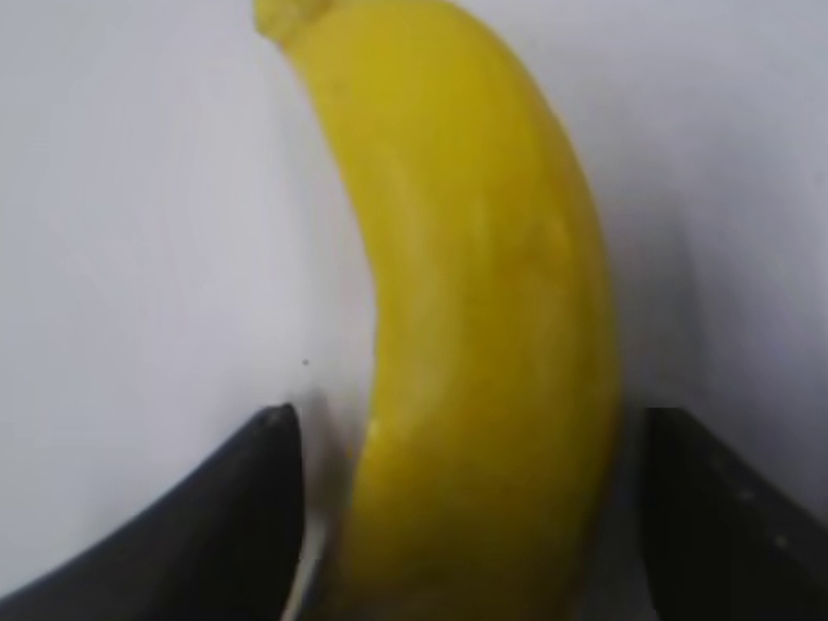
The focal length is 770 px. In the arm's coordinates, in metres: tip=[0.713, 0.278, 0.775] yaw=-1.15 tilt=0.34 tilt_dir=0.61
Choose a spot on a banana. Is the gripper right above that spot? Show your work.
Banana: at (479, 329)
Spot straight below the gripper: (473, 468)
Gap right in the picture ≈ 0.003 m
Gap up in the picture ≈ 0.025 m
Picture right, in the arm's axes = (cos(yaw), sin(yaw)) = (cos(-1.15), sin(-1.15)) = (0.408, -0.913)
Picture up, in the arm's axes = (-sin(yaw), cos(yaw)) = (0.913, 0.408)
Move = gap right × picture right + gap up × picture up = 0.003 × (0.408, -0.913) + 0.025 × (0.913, 0.408) = (0.024, 0.007) m
New position = tip + move = (0.713, 0.278) + (0.024, 0.007) = (0.737, 0.285) m
Length of the move = √(0.024² + 0.007²) = 0.025 m
Lined up (within 0.02 m)? 0.025 ≥ 0.02, so no
